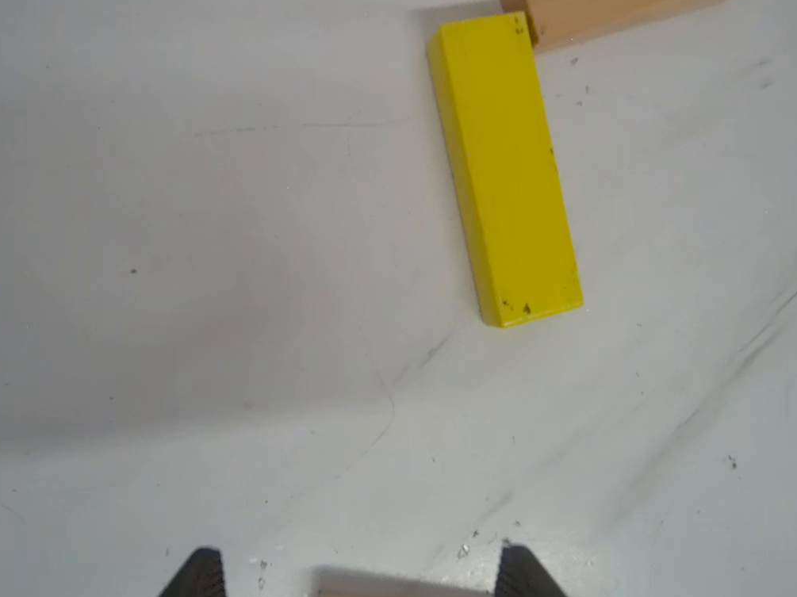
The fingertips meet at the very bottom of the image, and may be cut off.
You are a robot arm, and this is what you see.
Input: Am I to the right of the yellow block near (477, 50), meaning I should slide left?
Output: no
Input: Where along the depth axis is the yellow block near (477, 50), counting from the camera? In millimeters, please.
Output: 161 millimeters
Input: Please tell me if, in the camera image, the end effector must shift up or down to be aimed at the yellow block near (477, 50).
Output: up
